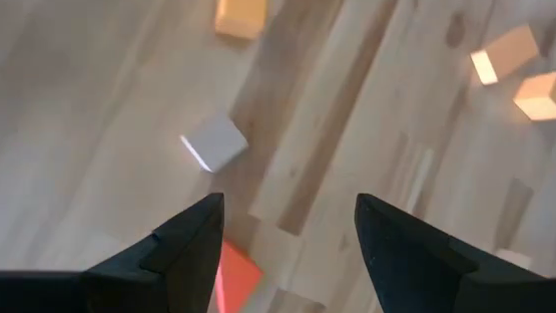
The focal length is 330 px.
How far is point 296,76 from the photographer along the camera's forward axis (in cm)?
24.1

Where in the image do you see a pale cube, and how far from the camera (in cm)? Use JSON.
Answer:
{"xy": [213, 142], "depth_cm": 19.3}

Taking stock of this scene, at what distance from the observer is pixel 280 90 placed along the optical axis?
0.777 feet

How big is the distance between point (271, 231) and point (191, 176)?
0.069 m

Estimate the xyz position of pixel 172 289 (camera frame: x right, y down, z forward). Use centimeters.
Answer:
(-2.0, 2.6, 6.2)

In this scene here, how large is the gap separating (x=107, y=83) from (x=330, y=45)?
0.528 ft

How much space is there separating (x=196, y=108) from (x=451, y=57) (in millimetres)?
227

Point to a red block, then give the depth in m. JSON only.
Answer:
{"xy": [234, 278], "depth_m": 0.201}

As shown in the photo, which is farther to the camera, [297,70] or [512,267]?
[297,70]

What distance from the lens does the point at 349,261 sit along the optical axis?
0.254m

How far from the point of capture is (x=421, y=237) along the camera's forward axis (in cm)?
7.5

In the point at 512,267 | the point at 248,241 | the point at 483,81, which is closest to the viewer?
the point at 512,267

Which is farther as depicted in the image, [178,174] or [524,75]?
[524,75]

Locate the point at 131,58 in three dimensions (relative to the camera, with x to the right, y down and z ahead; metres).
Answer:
(-0.094, -0.063, 0.203)

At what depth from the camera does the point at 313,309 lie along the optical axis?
244 millimetres

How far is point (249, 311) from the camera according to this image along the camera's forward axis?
0.228 metres

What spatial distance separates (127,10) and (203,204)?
170mm

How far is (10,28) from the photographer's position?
0.593 feet

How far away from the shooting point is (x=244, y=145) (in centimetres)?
19.9
